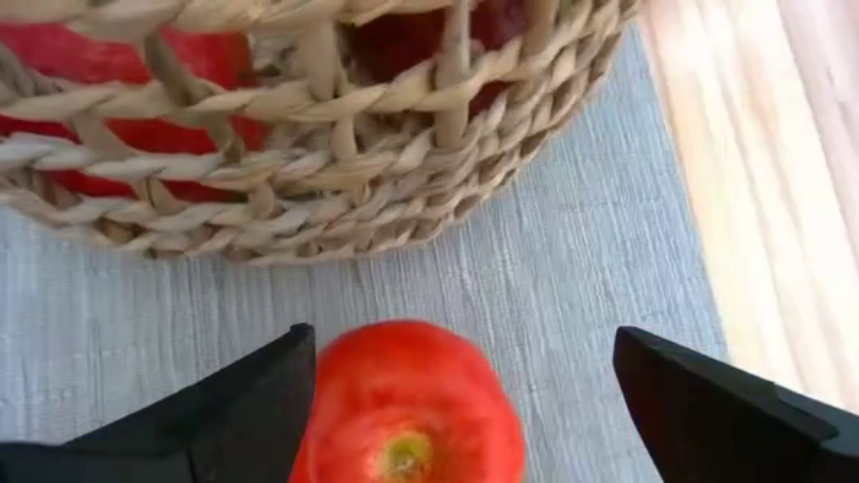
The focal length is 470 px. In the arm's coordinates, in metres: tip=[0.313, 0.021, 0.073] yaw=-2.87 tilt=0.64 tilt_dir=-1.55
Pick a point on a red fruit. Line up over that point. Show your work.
Red fruit: at (402, 433)
Going straight down, the gripper lands at: (451, 348)
Gap right in the image ≈ -0.013 m
Gap up in the image ≈ -0.022 m
Image right, in the arm's axes = (cos(yaw), sin(yaw)) = (cos(-2.87), sin(-2.87)) = (-0.963, -0.268)
Image up, in the arm's axes = (-sin(yaw), cos(yaw)) = (0.268, -0.963)
Move = gap right · image right + gap up · image up = -0.013 · (-0.963, -0.268) + (-0.022) · (0.268, -0.963) = (0.007, 0.025) m
Target = tip + move = (0.313, 0.021) + (0.007, 0.025) = (0.320, 0.046) m
Length of the move = √(0.007² + 0.025²) = 0.026 m
Lined up before the move (within 0.02 m)? 0.026 ≥ 0.02, so no
